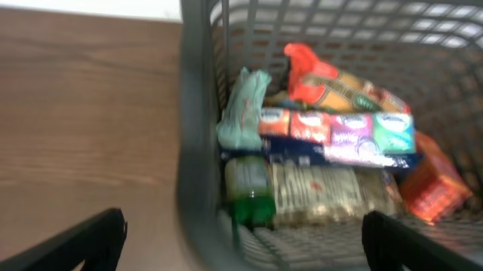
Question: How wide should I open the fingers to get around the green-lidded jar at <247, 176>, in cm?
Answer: 6 centimetres.

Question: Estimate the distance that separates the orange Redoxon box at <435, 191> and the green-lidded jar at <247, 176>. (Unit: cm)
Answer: 24 centimetres.

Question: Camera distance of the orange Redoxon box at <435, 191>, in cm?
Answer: 31 centimetres.

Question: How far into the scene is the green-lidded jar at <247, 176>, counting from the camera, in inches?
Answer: 13 inches.

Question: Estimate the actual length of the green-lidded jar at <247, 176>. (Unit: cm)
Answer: 9 centimetres.

